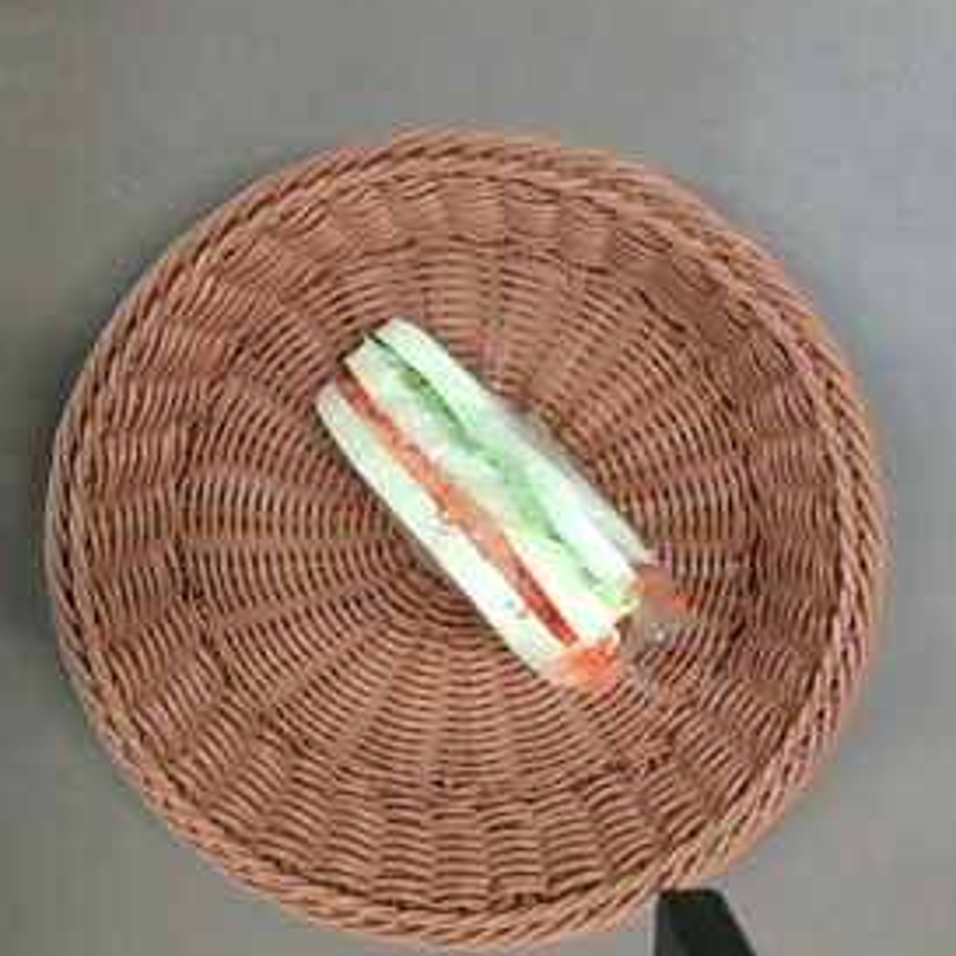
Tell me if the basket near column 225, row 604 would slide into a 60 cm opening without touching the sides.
yes
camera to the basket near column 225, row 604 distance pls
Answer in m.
0.522 m
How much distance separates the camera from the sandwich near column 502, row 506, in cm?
42.4 cm
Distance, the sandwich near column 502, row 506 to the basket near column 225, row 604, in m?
0.148 m
